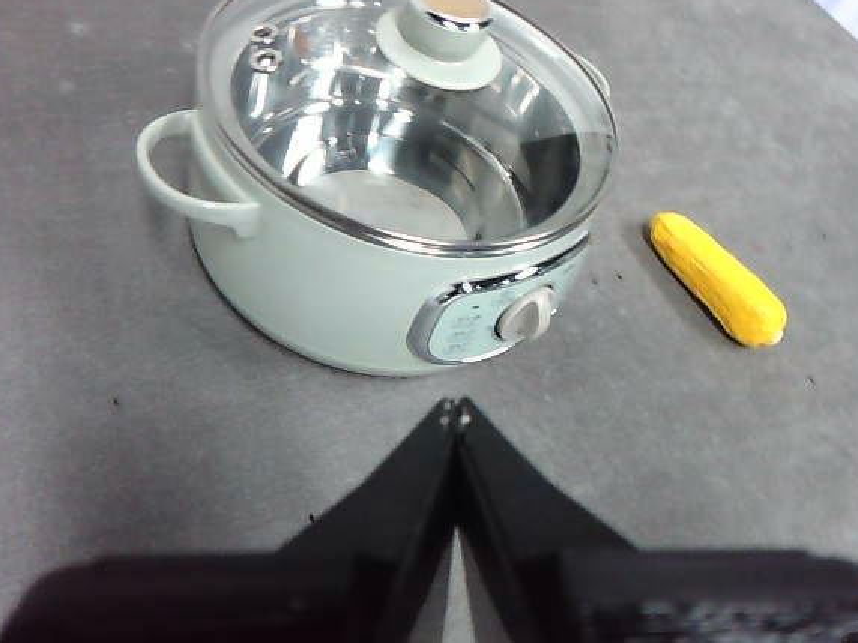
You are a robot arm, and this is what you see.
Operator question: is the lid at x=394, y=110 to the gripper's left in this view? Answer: Yes.
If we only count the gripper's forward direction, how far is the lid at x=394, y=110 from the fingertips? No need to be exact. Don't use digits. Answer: Thirty-eight centimetres.
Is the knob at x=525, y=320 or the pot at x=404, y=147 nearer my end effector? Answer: The knob.
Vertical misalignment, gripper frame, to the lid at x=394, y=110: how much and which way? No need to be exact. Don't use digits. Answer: Up two centimetres.
